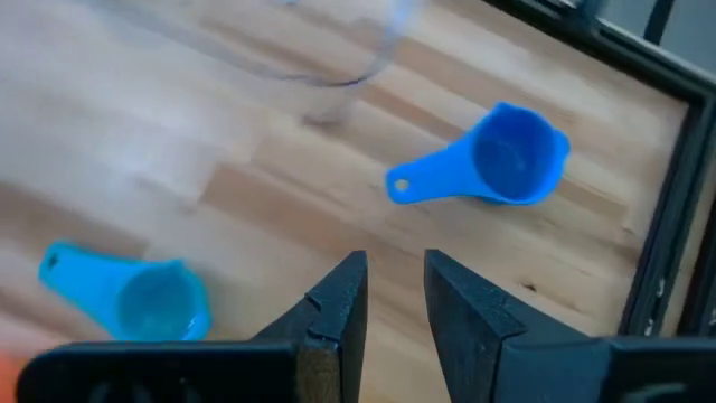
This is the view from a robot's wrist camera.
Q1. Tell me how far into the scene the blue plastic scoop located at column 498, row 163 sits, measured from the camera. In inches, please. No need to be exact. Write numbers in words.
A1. Thirteen inches.

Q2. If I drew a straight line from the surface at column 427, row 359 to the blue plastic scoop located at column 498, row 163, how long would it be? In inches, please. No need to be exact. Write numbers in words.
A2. Seven inches.

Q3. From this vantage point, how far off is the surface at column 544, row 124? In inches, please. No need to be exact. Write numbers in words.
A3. Eleven inches.

